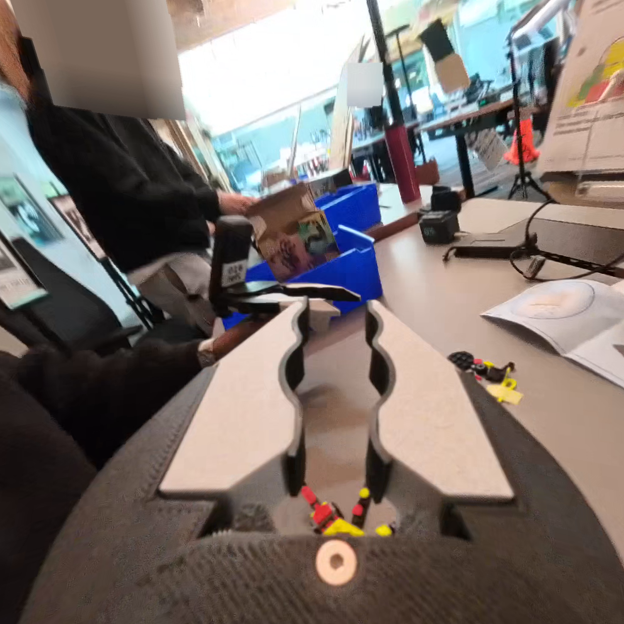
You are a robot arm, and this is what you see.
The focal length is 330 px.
1. I'd like the distance from the camera to the surface at column 462, row 281.
Roughly 53.2 cm
2. If you measured straight from the surface at column 25, row 565 to the surface at column 96, row 344 with a ruler, what would you get?
Roughly 103.2 cm
3. Can you measure the surface at column 217, row 461 to the surface at column 526, row 461?
Roughly 6.4 cm
4. Does the surface at column 217, row 461 appear deeper in the image than the surface at column 25, row 565? True or false?
False
5. Looking at this photo, what's the depth of the surface at column 96, row 344?
Roughly 113.5 cm
6. Tell which is farther away: the surface at column 488, row 606 or the surface at column 526, row 461.
The surface at column 526, row 461
7. Q: distance between the surface at column 488, row 606 and the surface at column 563, row 249?
Roughly 59.3 cm
